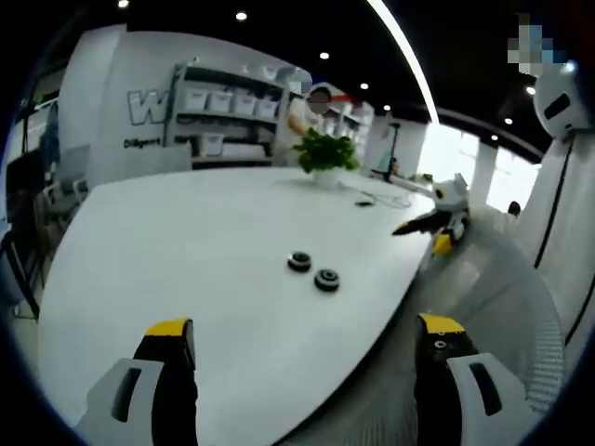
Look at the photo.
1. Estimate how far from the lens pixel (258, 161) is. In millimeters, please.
2917 mm
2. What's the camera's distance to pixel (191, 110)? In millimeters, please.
1580 mm
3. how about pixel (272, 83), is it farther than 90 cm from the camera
yes
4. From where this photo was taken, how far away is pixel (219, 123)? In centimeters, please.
235.9 cm
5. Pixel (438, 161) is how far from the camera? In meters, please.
4.015 m
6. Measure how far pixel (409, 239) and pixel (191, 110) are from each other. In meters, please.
2.228 m
